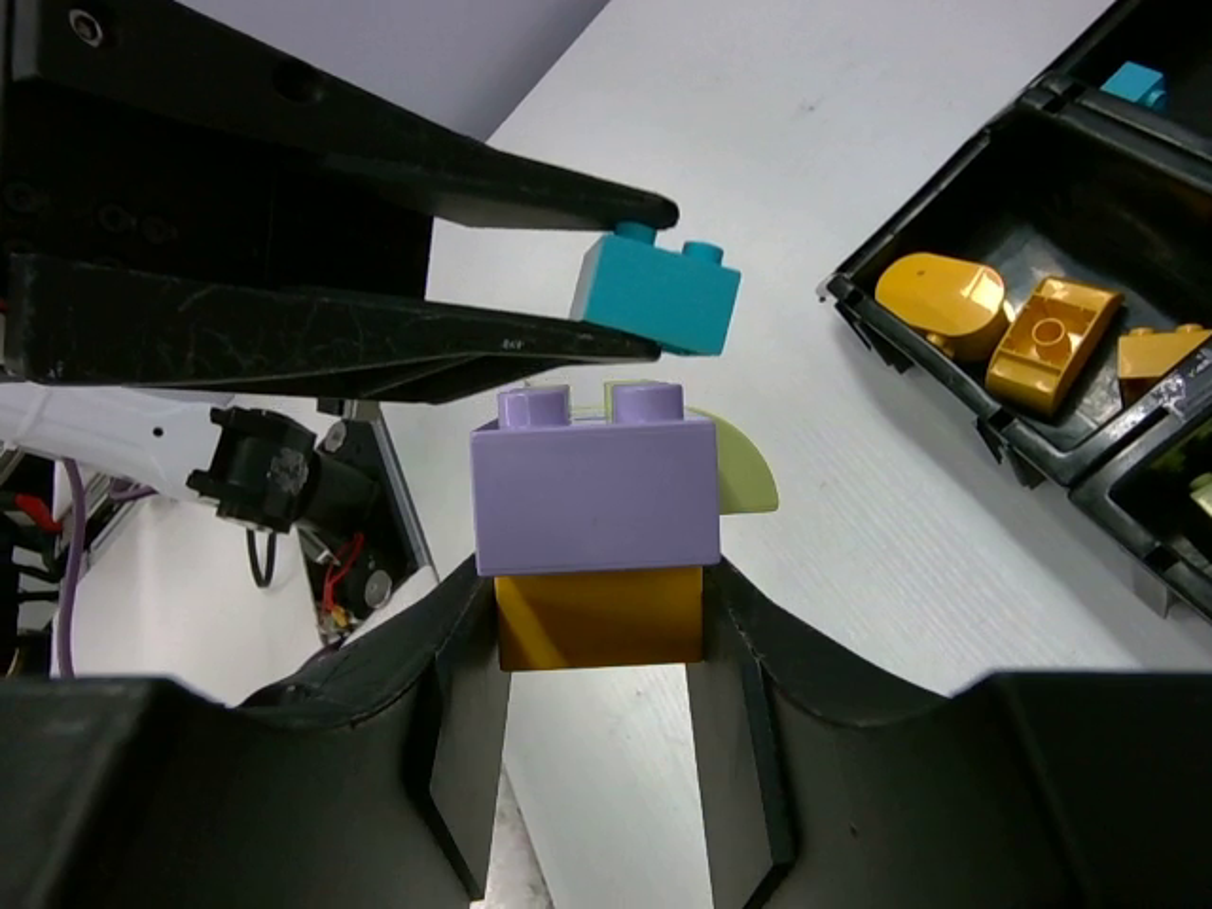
With x increasing to the right across the image, is the x-coordinate of the purple brick at 588,493 less than that of the orange lego at 1050,341?

yes

If the arm adds an item to the right end of the row formed by the purple brick at 588,493 and the orange lego at 1050,341, which one does it go next to, the purple brick at 588,493 or the orange lego at 1050,341?

the orange lego

In a nearest-first ordering of the purple brick at 588,493 and the orange lego at 1050,341 by distance from the camera, would placing the orange lego at 1050,341 first be correct or wrong?

wrong

Making a collage where they overlap and the real depth order is kept, which of the purple brick at 588,493 or the orange lego at 1050,341 goes behind?

the orange lego

